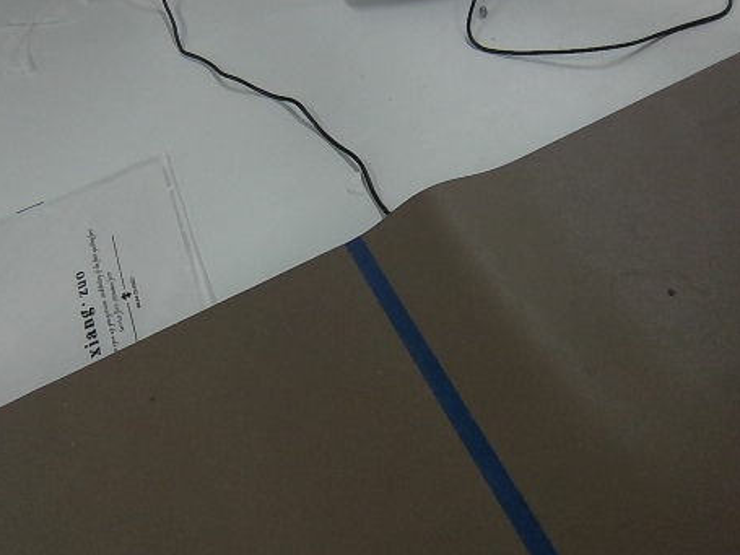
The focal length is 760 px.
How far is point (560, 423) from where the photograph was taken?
1.135 feet

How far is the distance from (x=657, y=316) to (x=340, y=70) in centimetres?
40.0

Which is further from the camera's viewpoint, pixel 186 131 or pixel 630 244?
pixel 186 131

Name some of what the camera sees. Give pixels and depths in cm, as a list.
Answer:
- plastic bag (5, 329): 56.3 cm

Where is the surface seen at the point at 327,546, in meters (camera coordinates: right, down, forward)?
(-0.019, 0.119, 0.331)

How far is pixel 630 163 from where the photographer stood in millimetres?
426

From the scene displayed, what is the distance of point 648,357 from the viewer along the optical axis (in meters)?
0.358

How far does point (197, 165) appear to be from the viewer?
63.5 centimetres

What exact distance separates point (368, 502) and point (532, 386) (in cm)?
9.4

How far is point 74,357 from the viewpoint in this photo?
1.759ft

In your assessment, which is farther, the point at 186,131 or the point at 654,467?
the point at 186,131

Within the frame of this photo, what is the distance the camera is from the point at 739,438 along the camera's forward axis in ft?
1.081

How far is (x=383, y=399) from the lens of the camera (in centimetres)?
36.7

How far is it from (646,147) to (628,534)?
21.8 centimetres

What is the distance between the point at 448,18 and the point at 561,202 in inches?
13.15

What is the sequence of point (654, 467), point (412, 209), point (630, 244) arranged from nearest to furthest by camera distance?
point (654, 467)
point (630, 244)
point (412, 209)

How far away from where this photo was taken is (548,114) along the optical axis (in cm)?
60.3

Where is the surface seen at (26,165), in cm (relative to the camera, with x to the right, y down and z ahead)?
(-31.0, -10.1, 67.2)
